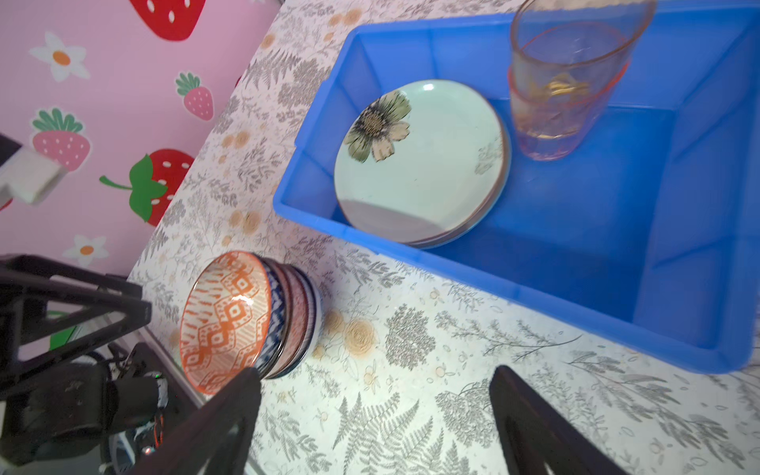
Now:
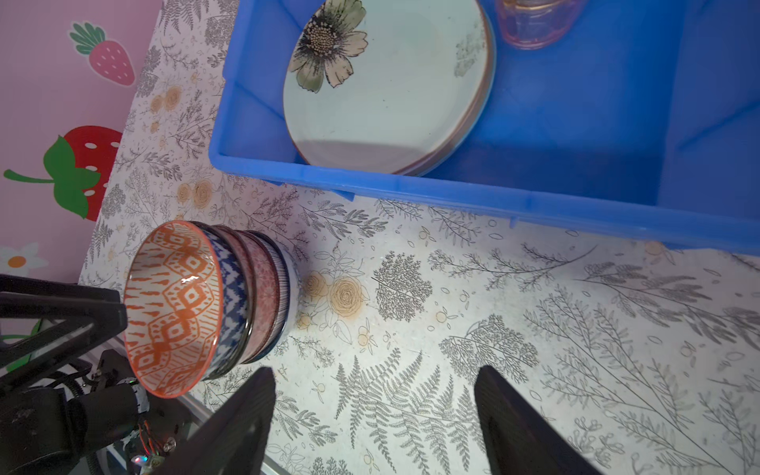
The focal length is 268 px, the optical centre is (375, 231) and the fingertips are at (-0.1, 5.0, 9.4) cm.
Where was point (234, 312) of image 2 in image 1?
[273, 333]
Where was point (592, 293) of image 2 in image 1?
[575, 377]
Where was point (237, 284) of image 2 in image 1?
[279, 310]
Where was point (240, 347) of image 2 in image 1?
[270, 364]
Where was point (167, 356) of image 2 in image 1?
[208, 358]
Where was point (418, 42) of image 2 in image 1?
[449, 140]
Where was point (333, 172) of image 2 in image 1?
[368, 236]
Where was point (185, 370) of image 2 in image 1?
[222, 374]
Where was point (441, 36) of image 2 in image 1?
[468, 140]
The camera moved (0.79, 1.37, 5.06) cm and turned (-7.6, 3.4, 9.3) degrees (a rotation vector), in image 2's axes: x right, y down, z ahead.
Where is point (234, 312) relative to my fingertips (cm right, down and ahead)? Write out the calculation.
Match in image 1: (273, 333)
Lens distortion: small
With the camera's turn undone = (273, 333) rotated by (7.6, -3.4, -9.3) degrees = (274, 312)
Shift in x = 274 - 234 = 40 px
Pixels from centre = 274 - 375 = -101 px
Depth = (focal length × move right - pixels from centre × move ahead) / shift = (268 × 0.79 - (-101) × 5.06) / 40 = (211.72 - (-511.06)) / 40 = 722.78 / 40 = 18.1 cm
Right of the camera ≈ -9.6 cm
Down from the camera ≈ 5.2 cm
From the fingertips = (right, down, depth) - fingertips = (-9.6, 5.2, 18.1) - (-0.1, 5.0, 9.4) = (-9.5, 0.2, 8.7) cm
Would the fingertips close on that exact spot? no
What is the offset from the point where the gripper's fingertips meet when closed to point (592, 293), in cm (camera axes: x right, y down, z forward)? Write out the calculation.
Match in image 1: (575, 377)
Lens distortion: small
With the camera's turn undone = (575, 377) rotated by (7.6, -3.4, -9.3) degrees = (558, 300)
Shift in x = 558 - 592 = -34 px
Pixels from centre = 558 - 375 = 183 px
Depth = (focal length × move right - pixels from centre × move ahead) / shift = (268 × 0.79 - 183 × 5.06) / (-34) = (211.72 - 925.98) / (-34) = -714.26 / (-34) = 21.0 cm
Right of the camera ≈ 17.1 cm
Down from the camera ≈ 4.6 cm
From the fingertips = (right, down, depth) - fingertips = (17.1, 4.6, 21.0) - (-0.1, 5.0, 9.4) = (17.2, -0.4, 11.6) cm
Would the fingertips close on that exact spot? no
